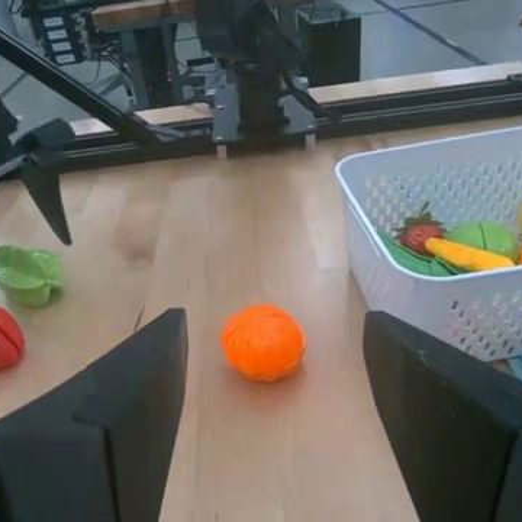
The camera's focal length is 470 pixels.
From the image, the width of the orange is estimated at 5.4 centimetres.
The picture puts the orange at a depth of 28.9 centimetres.
